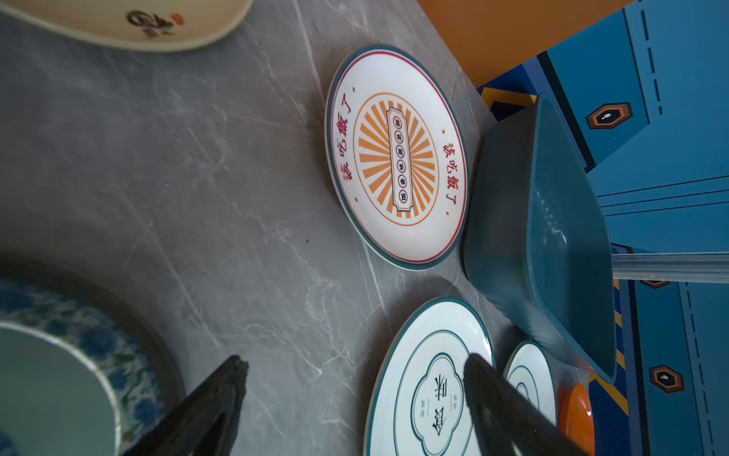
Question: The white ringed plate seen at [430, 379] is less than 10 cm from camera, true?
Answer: no

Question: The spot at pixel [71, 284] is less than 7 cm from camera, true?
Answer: no

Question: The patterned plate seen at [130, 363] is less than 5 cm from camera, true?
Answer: no

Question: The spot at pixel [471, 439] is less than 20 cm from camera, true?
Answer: no

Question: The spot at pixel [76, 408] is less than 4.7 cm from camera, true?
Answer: no

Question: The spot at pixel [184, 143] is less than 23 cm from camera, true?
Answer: yes

